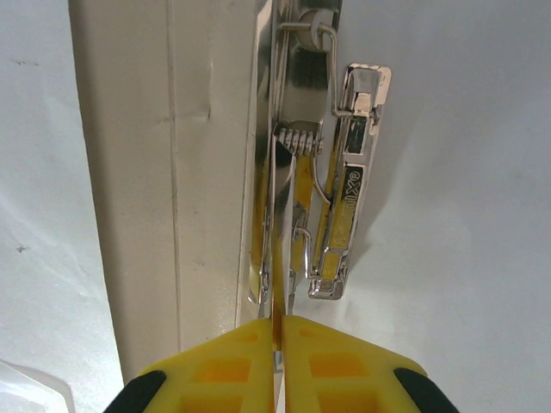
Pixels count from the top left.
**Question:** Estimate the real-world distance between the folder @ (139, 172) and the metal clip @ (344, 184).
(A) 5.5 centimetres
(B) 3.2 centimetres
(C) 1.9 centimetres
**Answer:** (A)

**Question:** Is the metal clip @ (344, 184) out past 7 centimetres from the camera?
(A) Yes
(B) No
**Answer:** (A)

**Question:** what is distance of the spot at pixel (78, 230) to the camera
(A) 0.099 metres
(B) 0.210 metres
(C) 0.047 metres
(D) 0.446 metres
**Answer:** (A)

